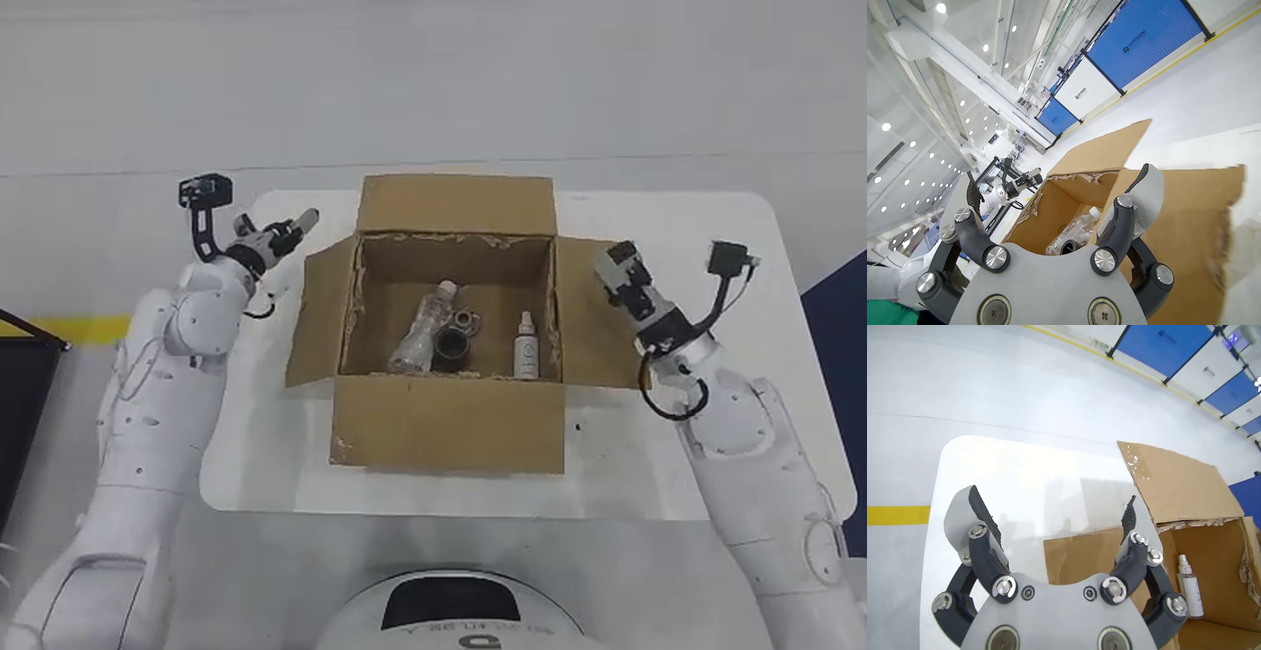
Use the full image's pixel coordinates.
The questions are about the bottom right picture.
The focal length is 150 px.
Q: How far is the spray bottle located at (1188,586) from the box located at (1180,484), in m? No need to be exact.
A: 0.29 m.
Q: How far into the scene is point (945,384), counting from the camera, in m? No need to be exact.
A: 1.03 m.
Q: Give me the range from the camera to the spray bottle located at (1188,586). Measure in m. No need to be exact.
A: 0.31 m.
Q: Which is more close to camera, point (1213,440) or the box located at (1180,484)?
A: The box located at (1180,484).
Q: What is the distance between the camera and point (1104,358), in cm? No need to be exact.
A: 213 cm.
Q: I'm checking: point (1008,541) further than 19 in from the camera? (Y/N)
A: N.
